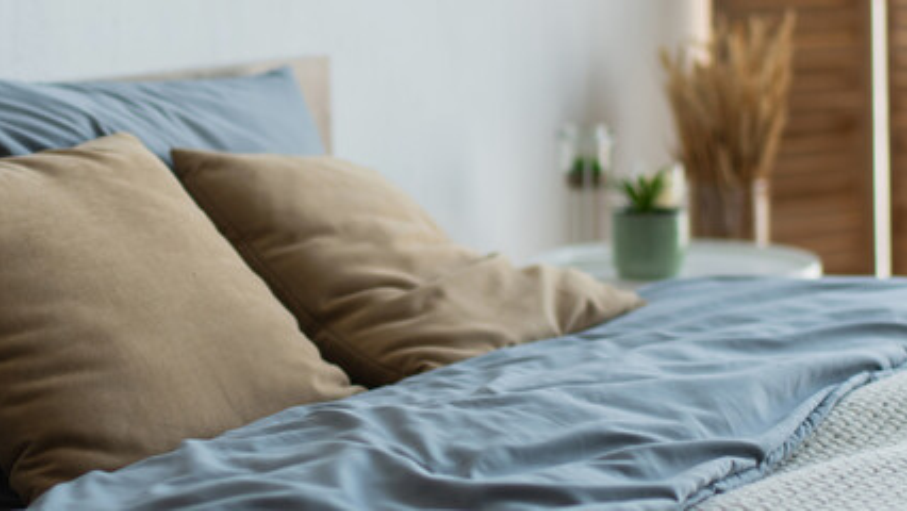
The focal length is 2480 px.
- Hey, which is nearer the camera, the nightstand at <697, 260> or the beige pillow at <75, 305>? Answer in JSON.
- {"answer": "beige pillow"}
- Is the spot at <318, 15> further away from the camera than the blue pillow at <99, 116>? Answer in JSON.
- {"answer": true}
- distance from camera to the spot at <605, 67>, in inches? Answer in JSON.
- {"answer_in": 180.8}
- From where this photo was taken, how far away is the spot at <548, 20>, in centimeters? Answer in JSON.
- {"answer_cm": 438.3}
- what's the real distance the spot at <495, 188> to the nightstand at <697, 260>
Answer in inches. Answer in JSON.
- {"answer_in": 16.6}
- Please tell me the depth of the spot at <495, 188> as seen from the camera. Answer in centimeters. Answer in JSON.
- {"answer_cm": 428.8}
